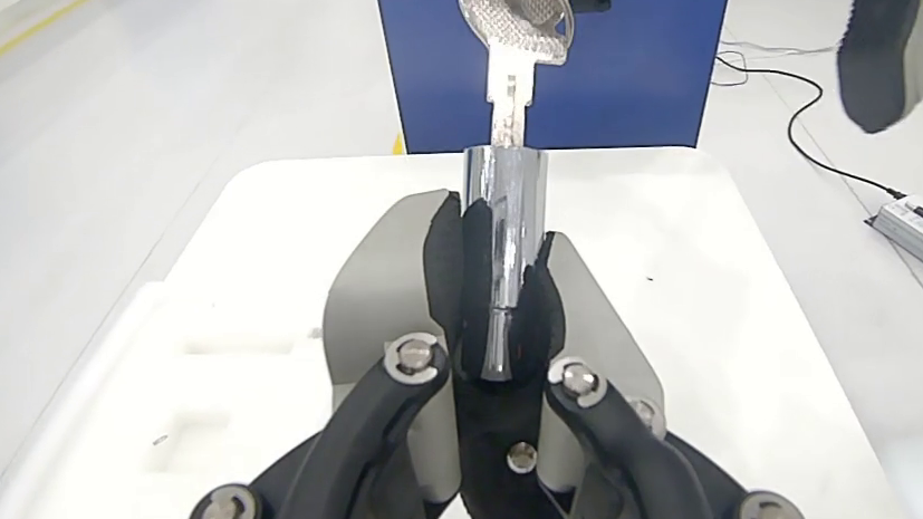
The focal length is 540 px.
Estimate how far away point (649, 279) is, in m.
0.496
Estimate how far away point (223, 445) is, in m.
0.356
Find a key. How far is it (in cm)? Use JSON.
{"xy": [521, 15], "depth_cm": 12.3}
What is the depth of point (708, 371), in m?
0.419
